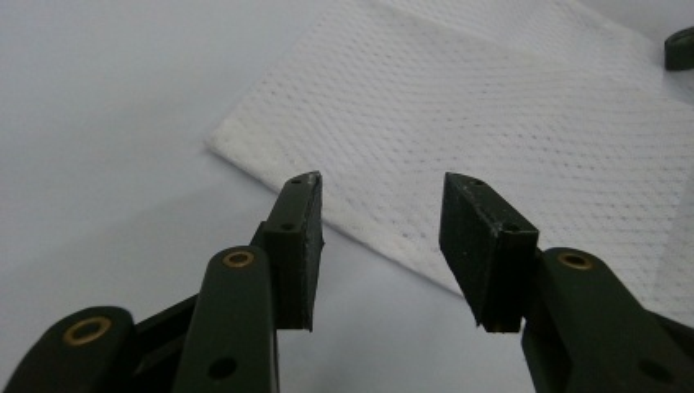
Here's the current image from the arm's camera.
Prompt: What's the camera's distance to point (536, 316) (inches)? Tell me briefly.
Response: The z-distance from the camera to point (536, 316) is 2.8 inches.

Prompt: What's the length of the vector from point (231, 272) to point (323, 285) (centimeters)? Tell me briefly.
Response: Point (323, 285) lies at a distance from point (231, 272) of about 7.1 centimeters.

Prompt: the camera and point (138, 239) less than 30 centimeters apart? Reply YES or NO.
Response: YES.

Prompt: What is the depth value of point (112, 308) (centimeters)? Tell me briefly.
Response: The distance from the camera to point (112, 308) is 6.2 centimeters.

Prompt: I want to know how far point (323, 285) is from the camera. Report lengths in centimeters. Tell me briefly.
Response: The depth of point (323, 285) is 13.5 centimeters.

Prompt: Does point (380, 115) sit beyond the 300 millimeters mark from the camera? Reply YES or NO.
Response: NO.

